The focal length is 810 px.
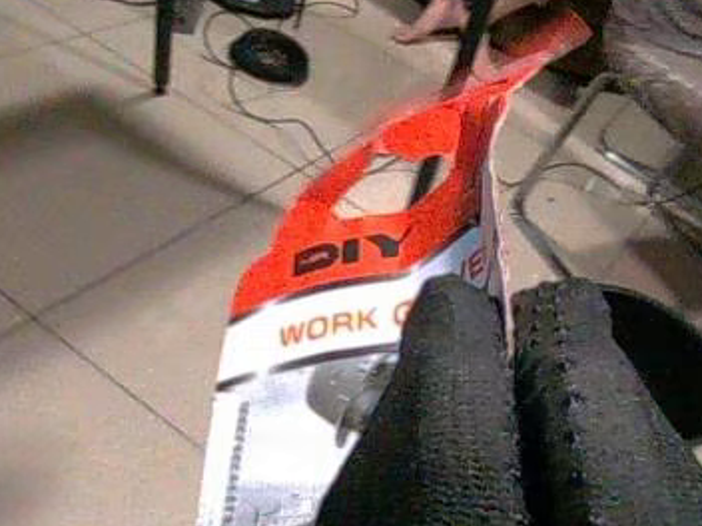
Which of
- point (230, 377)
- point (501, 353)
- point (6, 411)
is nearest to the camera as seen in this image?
point (501, 353)

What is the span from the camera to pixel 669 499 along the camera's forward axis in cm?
6.0

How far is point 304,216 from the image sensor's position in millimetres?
151

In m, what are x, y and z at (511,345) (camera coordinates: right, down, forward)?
(0.017, 0.009, 0.087)

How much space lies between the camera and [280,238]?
0.150m

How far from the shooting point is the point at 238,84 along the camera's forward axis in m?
1.530

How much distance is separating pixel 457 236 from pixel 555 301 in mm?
42

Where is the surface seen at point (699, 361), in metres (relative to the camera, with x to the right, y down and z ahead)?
(0.421, 0.120, 0.942)

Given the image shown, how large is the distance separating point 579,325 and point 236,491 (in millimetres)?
60

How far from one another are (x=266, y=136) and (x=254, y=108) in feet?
0.286

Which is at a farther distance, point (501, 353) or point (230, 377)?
point (230, 377)

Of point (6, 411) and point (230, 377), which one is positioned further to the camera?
point (6, 411)

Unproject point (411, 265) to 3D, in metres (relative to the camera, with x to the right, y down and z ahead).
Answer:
(0.010, 0.000, 0.133)

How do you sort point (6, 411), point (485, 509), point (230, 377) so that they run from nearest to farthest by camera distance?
point (485, 509), point (230, 377), point (6, 411)

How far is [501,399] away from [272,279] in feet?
0.262

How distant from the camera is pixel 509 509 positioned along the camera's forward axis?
2.35 inches

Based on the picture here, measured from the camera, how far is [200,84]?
58.97 inches

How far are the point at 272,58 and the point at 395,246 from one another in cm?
150.0

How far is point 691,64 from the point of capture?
1125 millimetres

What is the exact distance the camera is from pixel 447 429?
65 millimetres

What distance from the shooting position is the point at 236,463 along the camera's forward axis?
0.403ft

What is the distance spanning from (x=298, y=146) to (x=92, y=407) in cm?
62.4
